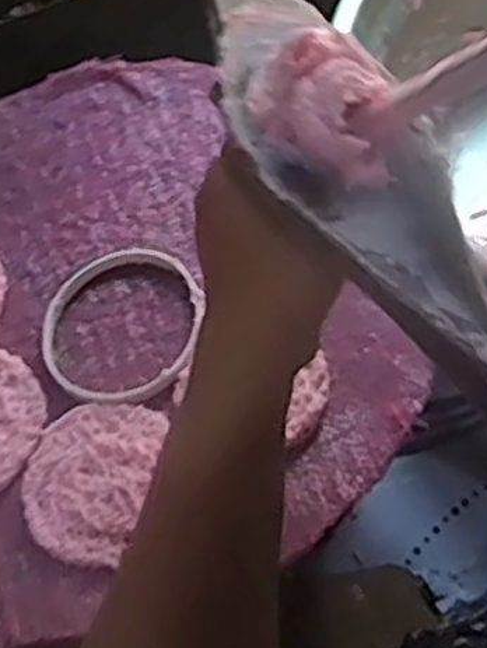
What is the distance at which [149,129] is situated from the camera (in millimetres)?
581

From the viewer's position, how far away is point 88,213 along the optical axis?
0.562m

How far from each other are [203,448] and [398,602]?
0.347 metres

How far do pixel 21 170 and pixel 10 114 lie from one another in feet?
0.150

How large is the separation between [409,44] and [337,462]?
0.440 m

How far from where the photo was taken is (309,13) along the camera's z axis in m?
0.341

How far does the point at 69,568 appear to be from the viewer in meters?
0.458

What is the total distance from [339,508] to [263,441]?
0.358 ft

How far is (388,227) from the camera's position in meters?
0.284

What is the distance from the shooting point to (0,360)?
519 millimetres

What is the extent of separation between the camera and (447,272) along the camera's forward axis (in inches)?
10.93

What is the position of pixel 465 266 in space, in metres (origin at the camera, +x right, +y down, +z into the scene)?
(0.069, -0.018, 0.278)

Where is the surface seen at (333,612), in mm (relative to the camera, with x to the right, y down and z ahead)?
(61, 182, 626)

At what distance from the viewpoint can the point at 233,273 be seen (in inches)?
12.99

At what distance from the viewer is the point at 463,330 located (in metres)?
0.265

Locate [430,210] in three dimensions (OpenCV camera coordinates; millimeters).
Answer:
(61, -37, 290)
